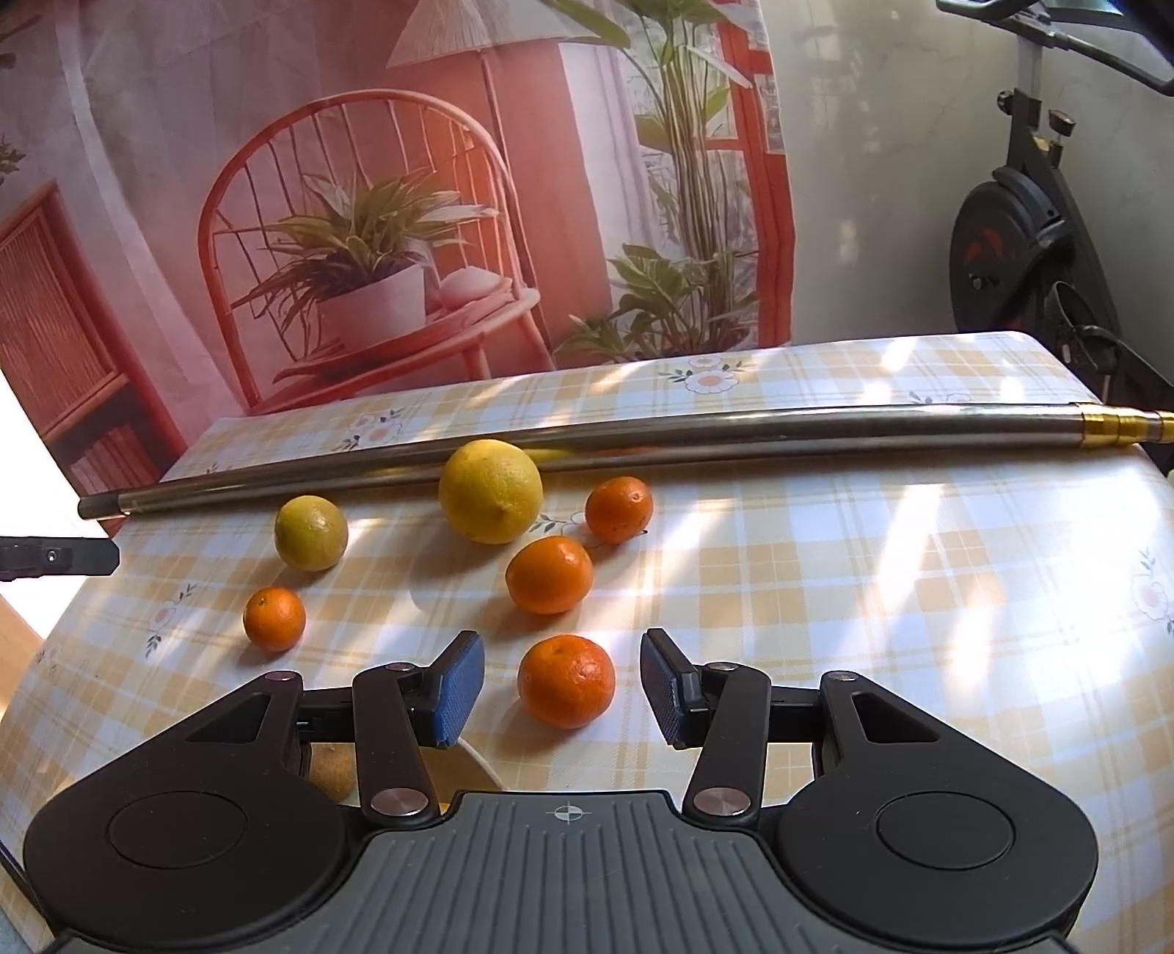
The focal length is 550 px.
Quick check: width of the lemon at (491, 488) (centimeters)? Tell me briefly. Answer: A gripper closing on the lemon at (491, 488) needs an opening of about 5.5 cm.
I want to know how far the long steel rod at (727, 435) is from the camera. I need it in centimeters. Tell me briefly. Answer: In this image, the depth of the long steel rod at (727, 435) is roughly 29.6 cm.
depth from camera for the lemon at (491, 488)
I need it in centimeters. Tell me briefly. Answer: The z-distance from the camera to the lemon at (491, 488) is 27.5 cm.
